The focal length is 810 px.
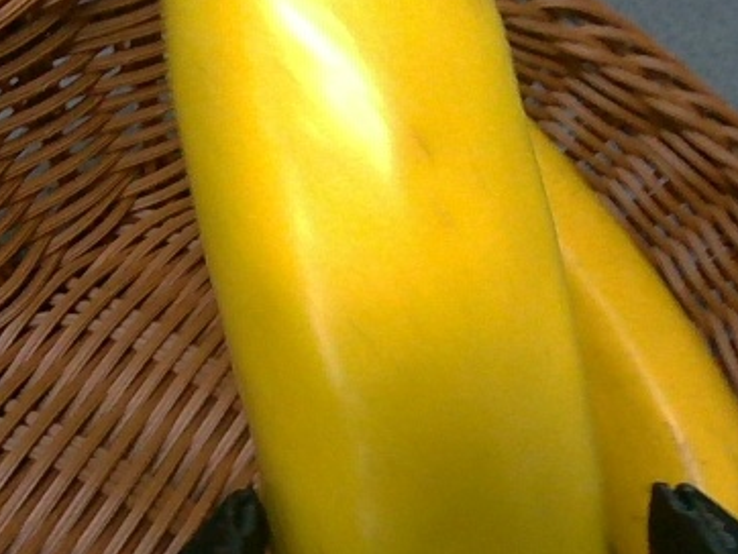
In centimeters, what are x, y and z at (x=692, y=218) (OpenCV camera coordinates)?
(8.8, -1.6, 22.3)

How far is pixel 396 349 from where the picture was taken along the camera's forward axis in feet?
0.272

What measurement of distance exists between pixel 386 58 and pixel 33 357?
4.69 inches

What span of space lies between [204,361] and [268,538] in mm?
99

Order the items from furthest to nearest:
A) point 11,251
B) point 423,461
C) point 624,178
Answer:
point 624,178 > point 11,251 > point 423,461

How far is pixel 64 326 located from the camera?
179mm

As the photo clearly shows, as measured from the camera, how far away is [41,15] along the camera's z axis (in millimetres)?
152

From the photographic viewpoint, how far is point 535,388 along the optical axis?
87 mm

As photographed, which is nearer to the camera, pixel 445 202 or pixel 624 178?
pixel 445 202

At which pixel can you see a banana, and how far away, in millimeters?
(363, 337), 83 millimeters

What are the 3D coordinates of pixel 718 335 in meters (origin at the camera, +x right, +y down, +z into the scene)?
(0.096, 0.016, 0.223)

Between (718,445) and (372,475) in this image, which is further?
(718,445)

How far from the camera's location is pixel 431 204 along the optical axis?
0.086m

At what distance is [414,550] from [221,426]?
11.1cm

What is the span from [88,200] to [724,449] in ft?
0.506

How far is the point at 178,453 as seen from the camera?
17.7 cm

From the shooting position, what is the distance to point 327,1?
8.9 cm

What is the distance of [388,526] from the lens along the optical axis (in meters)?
0.082
